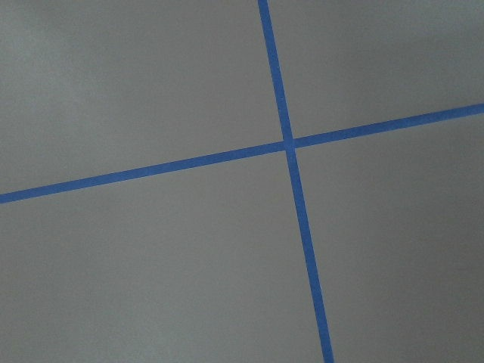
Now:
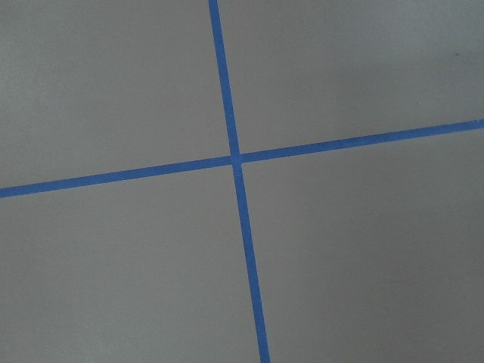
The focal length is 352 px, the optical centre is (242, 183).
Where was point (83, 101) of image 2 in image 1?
[133, 93]
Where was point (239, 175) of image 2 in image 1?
[293, 160]
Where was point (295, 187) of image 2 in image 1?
[353, 171]
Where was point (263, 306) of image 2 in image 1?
[323, 296]
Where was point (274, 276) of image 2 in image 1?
[333, 265]
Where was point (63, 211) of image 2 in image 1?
[118, 203]
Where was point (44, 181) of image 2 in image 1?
[99, 175]
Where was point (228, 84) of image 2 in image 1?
[278, 66]
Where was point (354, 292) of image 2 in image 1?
[421, 280]
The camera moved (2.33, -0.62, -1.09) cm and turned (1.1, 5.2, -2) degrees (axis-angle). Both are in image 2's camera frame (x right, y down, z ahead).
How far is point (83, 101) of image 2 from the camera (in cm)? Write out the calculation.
Match in image 1: (133, 93)
Lens distortion: small
Without the rotation = (133, 93) rotated by (-1.1, -5.2, 2) degrees = (101, 93)
Parallax in x = 101 - 83 = 18 px
Pixels from centre = 101 - 242 = -141 px
Depth = (focal length * move right - pixels from centre * move ahead) / parallax = (352 * 2.33 - (-141) * (-1.09)) / 18 = (820.16 - 153.69) / 18 = 666.47 / 18 = 37.0 cm
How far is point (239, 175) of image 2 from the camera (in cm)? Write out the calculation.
Match in image 1: (293, 160)
Lens distortion: small
Without the rotation = (293, 160) rotated by (-1.1, -5.2, 2) degrees = (261, 168)
Parallax in x = 261 - 239 = 22 px
Pixels from centre = 261 - 242 = 19 px
Depth = (focal length * move right - pixels from centre * move ahead) / parallax = (352 * 2.33 - 19 * (-1.09)) / 22 = (820.16 - (-20.71)) / 22 = 840.87 / 22 = 38.2 cm
